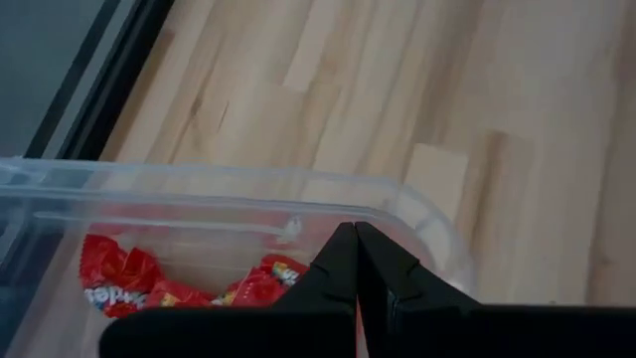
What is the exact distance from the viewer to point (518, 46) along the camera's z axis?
0.261m

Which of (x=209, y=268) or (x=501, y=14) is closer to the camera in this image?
(x=209, y=268)

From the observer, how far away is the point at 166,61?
28.9cm

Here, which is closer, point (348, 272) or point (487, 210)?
point (348, 272)

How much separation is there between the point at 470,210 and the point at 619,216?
3.99 inches

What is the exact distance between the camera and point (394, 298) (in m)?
0.061

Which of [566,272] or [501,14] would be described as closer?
[566,272]

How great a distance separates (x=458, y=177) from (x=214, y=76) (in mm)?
219

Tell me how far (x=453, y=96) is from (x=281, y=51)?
0.149 metres

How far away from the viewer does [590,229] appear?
22.4 centimetres

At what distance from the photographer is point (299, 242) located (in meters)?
0.240

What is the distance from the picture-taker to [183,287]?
0.221m

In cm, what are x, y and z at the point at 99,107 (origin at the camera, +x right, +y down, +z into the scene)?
(-18.4, -6.2, 26.6)

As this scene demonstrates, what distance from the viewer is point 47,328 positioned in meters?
0.241

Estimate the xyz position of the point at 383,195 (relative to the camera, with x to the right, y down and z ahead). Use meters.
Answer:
(0.047, 0.010, 0.242)

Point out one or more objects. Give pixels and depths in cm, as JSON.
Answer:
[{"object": "red bin", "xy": [248, 189], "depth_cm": 25.2}]

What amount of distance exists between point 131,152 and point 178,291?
12.8 centimetres

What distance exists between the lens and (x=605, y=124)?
23.9cm
